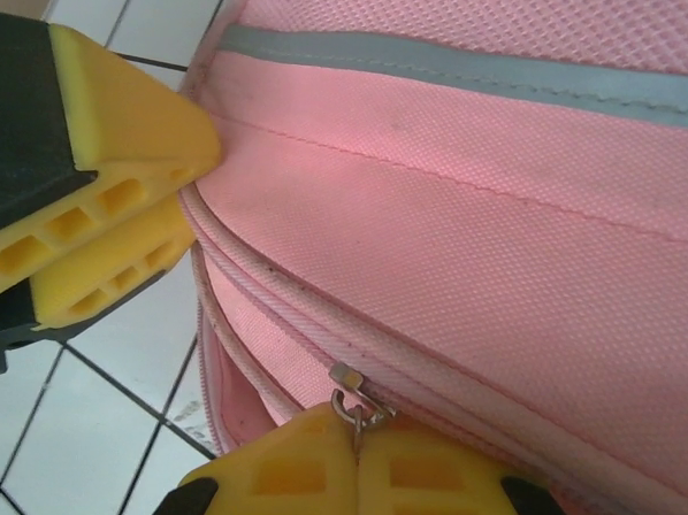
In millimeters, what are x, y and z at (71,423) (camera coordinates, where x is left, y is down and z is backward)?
(168, 102, -277)

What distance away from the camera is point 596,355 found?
71mm

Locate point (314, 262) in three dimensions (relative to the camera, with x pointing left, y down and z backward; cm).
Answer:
(0.6, 0.1, -9.8)

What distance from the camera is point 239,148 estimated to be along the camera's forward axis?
12.2 centimetres

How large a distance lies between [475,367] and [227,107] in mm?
98

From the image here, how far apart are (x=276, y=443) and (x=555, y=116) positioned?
75 millimetres

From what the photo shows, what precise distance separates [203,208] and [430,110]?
0.061 metres

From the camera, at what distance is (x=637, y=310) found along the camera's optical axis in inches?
2.76

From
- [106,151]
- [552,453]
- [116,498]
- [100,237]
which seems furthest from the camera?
[116,498]

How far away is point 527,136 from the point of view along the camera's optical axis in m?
0.084

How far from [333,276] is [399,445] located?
0.118ft

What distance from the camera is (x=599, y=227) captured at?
0.076 metres

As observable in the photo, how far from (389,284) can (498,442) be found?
1.34 inches

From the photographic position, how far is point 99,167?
87mm

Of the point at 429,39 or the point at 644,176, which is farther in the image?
the point at 429,39

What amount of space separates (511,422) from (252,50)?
0.116 meters

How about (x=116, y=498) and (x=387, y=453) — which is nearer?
(x=387, y=453)

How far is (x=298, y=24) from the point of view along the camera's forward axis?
12.4cm

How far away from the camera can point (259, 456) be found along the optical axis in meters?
0.069

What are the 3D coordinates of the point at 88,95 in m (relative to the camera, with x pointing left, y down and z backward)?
(0.050, -0.032, -0.089)

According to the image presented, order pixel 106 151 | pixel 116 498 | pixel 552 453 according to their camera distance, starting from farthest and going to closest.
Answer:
pixel 116 498 > pixel 106 151 > pixel 552 453

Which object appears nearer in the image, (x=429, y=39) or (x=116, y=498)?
(x=429, y=39)

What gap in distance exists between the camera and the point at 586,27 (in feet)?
0.271
